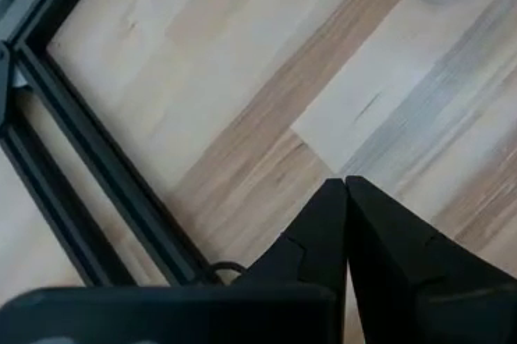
Q: What direction, left or right, puts the gripper in line with the black frame rail? Use a full sentence.
A: Relative to my fingers, the black frame rail is on my left.
Q: Give the along-axis distance from the fingertip plane to the black frame rail. Use a full sentence.
A: The remaining forward travel before the fingers are even with the black frame rail is 10.7 in.
